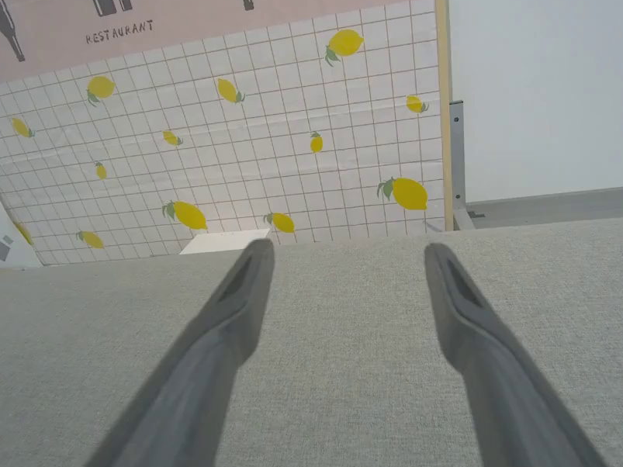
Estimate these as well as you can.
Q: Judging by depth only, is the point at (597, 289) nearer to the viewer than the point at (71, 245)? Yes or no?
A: yes
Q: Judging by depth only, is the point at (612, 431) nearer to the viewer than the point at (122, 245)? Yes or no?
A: yes
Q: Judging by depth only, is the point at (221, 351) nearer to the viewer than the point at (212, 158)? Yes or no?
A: yes
